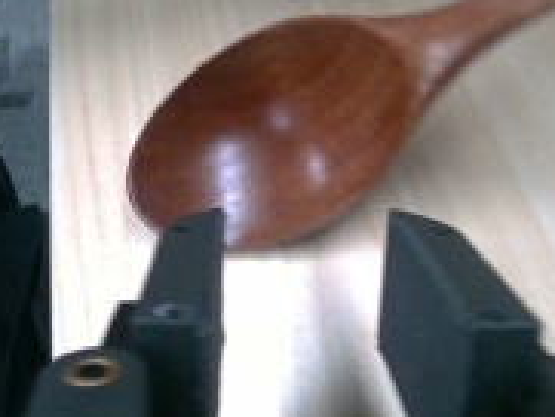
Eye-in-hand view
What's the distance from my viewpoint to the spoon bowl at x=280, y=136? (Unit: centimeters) 14.2 centimeters
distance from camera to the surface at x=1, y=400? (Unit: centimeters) 25.4 centimeters
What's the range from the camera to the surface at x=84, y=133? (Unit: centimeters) 18.3 centimeters
